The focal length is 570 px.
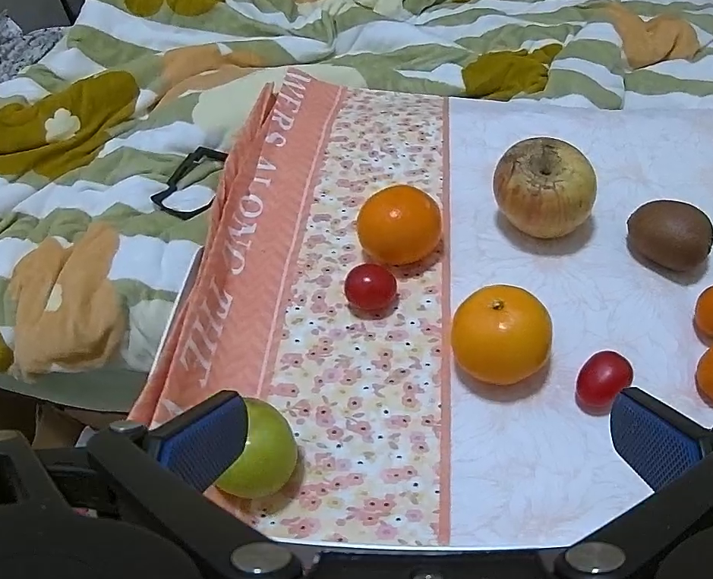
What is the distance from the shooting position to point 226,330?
0.376 metres

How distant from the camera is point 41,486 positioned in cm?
7.6

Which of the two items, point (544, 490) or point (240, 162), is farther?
point (240, 162)

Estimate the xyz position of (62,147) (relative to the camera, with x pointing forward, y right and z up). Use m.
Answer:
(0.893, -0.532, 0.243)

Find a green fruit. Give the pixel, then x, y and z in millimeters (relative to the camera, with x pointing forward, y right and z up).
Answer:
[264,447], at (276, -47, -79)

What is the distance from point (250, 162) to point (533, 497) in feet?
1.156

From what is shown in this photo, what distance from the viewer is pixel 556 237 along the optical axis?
38.0 centimetres

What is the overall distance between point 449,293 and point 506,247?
2.36 inches

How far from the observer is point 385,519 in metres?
0.281

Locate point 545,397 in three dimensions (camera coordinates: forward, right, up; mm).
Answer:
(315, 109, -64)

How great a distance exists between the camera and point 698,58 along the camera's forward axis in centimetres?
89.5

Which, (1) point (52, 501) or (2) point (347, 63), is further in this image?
(2) point (347, 63)

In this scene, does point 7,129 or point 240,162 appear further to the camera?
point 7,129

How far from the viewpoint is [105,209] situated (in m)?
0.797

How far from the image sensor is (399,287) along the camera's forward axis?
0.385 meters

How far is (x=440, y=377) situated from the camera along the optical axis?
1.099 ft

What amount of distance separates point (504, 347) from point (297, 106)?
14.23 inches

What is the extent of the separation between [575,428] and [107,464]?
0.274 m
